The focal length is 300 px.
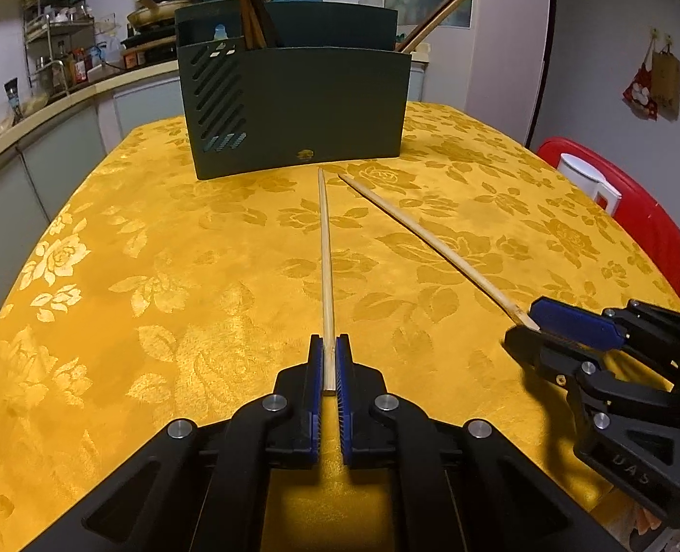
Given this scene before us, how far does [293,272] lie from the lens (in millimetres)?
168

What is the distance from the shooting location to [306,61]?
20.0 centimetres

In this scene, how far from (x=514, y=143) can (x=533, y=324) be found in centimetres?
40.9

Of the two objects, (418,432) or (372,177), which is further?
(372,177)

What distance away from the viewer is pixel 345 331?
0.464 ft

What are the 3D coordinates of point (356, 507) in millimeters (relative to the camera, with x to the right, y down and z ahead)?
(7, 83, 85)

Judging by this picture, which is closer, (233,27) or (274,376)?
(274,376)

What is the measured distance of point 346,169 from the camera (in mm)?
268

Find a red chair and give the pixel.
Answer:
(641, 221)

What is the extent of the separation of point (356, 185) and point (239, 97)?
125 millimetres

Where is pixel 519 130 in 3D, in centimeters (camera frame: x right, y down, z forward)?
(63.9, -50.5, 82.8)

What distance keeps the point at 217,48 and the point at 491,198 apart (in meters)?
0.271

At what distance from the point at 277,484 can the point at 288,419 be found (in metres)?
0.039

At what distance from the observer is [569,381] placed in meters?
0.094

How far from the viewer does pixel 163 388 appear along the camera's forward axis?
11.1 cm

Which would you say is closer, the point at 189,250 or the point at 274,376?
the point at 274,376

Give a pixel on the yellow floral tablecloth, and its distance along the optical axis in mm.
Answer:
[131, 291], 149 mm

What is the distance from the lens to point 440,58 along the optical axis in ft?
2.550

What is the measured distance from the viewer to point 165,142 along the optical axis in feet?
1.102

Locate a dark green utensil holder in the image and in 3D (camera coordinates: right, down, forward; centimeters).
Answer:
(296, 106), at (-3.6, -14.7, 22.9)
